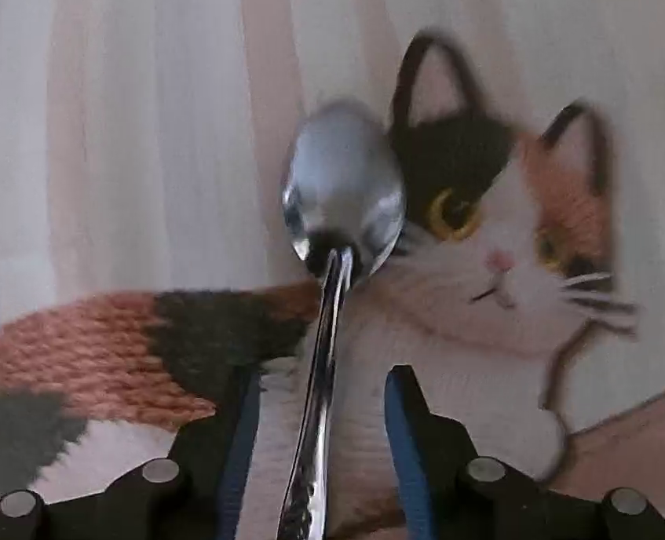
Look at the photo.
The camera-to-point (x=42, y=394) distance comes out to 0.127 meters.
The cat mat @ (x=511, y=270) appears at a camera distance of 0.162 meters.
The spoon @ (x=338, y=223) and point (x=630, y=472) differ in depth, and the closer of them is the spoon @ (x=338, y=223).
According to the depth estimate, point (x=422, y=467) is 0.086 meters from the camera.
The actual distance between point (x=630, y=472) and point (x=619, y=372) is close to 0.053 meters.
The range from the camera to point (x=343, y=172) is 0.142 meters.
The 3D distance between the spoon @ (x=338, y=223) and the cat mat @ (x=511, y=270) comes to 0.066 meters.
